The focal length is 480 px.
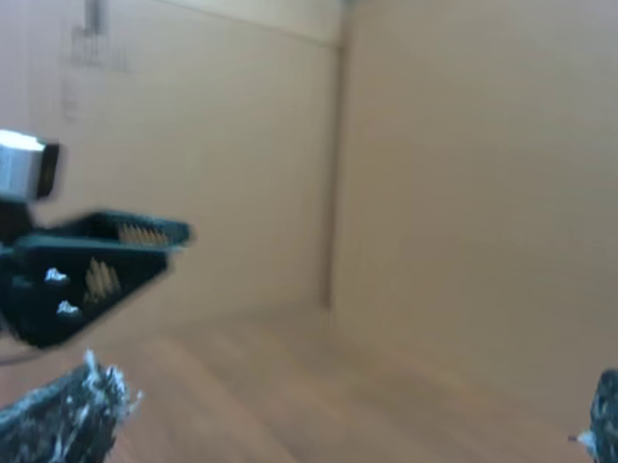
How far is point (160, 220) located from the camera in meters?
0.41

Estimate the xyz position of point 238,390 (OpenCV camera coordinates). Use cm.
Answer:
(-11.7, 26.8, 83.6)

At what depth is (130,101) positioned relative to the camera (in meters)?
0.94

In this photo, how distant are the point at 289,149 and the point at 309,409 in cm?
60.2

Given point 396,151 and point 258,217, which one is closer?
point 396,151

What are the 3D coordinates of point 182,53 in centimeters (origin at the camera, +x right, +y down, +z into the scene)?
(-24.9, -35.4, 96.9)

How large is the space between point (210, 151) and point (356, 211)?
349mm

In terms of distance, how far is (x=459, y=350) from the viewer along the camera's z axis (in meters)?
0.86

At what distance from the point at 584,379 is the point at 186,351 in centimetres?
72.2

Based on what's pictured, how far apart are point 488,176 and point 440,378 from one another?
0.39 metres

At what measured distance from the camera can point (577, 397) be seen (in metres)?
0.68

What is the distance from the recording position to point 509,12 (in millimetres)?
738

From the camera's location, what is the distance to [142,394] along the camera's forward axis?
2.691 feet

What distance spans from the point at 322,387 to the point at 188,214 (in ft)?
1.49

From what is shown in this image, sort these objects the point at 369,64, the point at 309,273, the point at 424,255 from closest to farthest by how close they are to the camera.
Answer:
the point at 424,255, the point at 369,64, the point at 309,273

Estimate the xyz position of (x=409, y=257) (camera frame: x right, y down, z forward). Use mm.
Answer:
(207, 53, 966)

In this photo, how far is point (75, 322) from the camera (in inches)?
12.29

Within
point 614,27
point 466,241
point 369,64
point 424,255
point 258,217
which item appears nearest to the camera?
point 614,27

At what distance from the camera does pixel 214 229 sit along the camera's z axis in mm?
1074

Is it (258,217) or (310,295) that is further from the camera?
(310,295)

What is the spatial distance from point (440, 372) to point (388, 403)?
6.48 inches

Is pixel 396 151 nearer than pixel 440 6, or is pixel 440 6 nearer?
pixel 440 6

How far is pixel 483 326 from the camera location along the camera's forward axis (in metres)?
0.82
